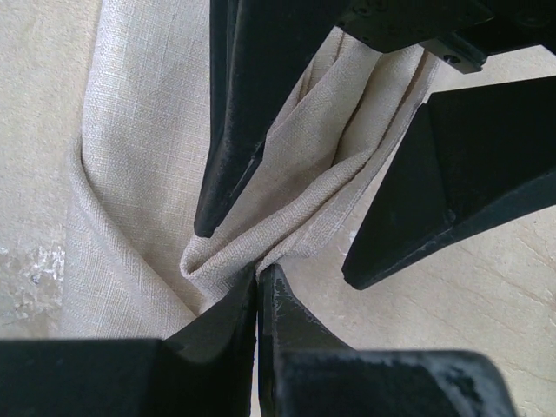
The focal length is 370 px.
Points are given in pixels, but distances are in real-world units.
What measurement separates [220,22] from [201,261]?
8.3cm

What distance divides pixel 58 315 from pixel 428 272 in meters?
0.190

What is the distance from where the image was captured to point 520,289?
0.718ft

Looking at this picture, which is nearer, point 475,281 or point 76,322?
point 76,322

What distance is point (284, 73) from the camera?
7.4 centimetres

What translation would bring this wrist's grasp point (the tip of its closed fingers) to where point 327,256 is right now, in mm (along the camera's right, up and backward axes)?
(31, 1, -46)

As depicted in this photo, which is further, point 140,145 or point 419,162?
point 140,145

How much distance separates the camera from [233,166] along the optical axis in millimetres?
94

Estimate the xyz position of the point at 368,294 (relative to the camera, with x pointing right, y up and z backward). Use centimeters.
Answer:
(4.9, -4.7, -20.1)

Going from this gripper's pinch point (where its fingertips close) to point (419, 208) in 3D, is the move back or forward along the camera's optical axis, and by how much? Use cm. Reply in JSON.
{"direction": "back", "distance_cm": 3.5}

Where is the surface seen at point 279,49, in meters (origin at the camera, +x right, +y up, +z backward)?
(0.000, 0.030, -0.070)

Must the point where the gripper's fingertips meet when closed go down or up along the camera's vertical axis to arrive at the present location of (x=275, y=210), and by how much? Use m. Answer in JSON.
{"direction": "up", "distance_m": 0.026}

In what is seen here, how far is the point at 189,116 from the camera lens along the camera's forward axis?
17.6 centimetres

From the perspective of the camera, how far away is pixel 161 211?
0.174 meters

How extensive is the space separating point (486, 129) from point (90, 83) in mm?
158

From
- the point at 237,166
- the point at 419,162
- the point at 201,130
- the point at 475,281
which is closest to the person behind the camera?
the point at 237,166

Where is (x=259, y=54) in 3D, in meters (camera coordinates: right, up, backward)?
(-0.003, 0.029, -0.070)

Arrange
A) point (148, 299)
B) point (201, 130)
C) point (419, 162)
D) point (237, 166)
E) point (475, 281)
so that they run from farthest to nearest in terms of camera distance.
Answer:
point (475, 281)
point (201, 130)
point (148, 299)
point (419, 162)
point (237, 166)

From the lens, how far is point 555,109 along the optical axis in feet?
0.276

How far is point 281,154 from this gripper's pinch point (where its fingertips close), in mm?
50

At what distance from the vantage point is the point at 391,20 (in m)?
0.105

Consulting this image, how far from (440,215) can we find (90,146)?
0.471 feet

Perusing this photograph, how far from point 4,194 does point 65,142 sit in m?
0.035

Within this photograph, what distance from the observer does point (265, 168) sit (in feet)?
0.505

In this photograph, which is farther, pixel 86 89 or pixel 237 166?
pixel 86 89

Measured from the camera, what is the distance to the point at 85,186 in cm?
16.1
